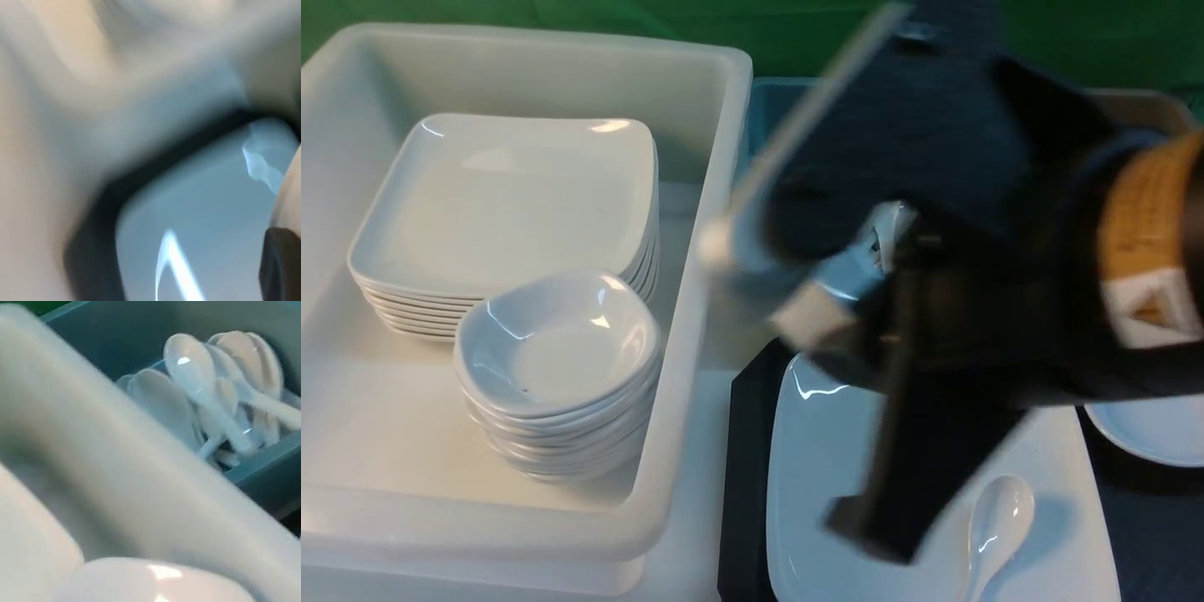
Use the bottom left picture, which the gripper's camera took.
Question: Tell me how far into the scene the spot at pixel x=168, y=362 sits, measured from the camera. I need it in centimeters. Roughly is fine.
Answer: Its depth is about 68 centimeters.

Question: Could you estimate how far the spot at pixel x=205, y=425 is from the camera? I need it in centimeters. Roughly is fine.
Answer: I'd estimate 64 centimeters.

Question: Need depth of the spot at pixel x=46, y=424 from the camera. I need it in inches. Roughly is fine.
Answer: About 25 inches.

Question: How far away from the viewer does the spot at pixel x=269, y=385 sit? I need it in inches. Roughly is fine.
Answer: Looks like 27 inches.

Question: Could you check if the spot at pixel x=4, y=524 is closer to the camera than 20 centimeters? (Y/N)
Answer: N

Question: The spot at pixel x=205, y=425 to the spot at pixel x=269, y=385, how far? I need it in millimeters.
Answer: That's roughly 80 millimeters.

